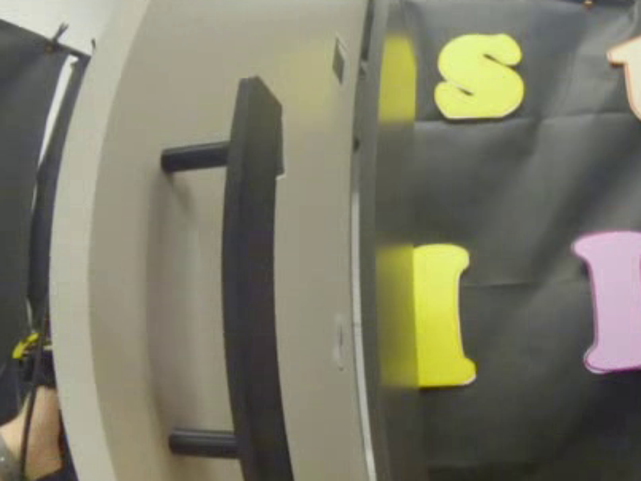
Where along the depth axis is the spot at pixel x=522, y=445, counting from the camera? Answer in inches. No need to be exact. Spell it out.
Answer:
twenty-nine inches
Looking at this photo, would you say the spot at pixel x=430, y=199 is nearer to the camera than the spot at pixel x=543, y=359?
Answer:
no
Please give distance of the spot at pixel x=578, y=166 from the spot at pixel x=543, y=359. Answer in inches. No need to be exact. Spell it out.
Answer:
sixteen inches
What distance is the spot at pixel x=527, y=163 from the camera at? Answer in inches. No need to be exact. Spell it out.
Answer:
thirty-three inches
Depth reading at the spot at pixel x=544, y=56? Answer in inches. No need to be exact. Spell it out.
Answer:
thirty-five inches
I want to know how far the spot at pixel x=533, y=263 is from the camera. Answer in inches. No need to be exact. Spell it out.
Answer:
thirty-one inches
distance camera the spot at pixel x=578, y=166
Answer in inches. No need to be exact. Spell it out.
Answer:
thirty-two inches
